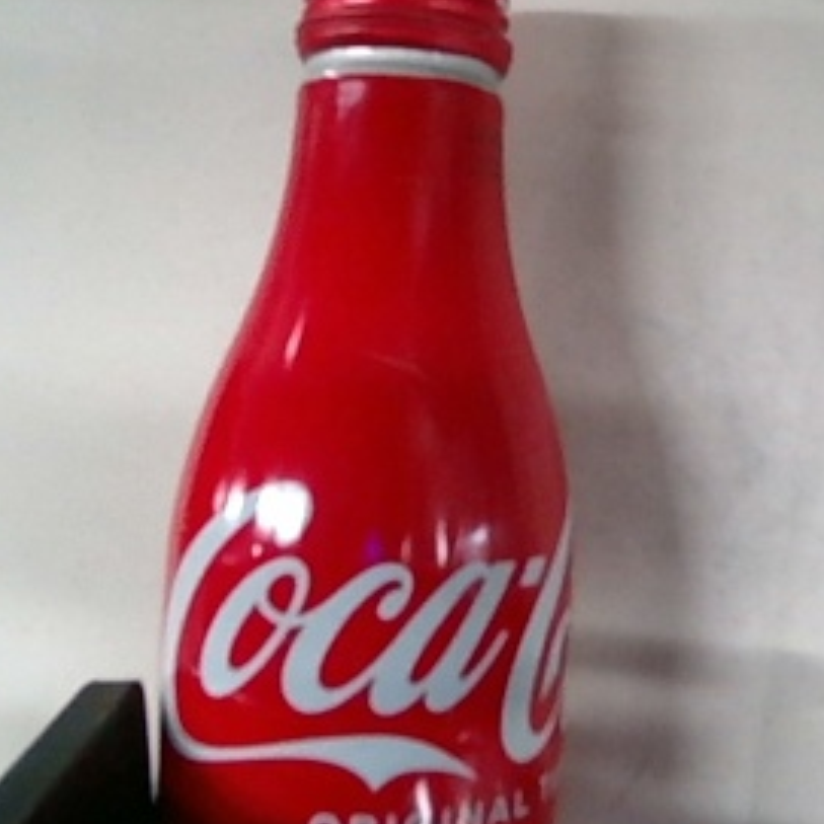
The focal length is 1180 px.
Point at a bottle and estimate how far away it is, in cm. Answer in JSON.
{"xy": [372, 557], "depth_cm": 13.1}
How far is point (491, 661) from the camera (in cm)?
13.5
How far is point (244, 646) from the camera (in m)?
0.131
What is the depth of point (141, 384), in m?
0.204
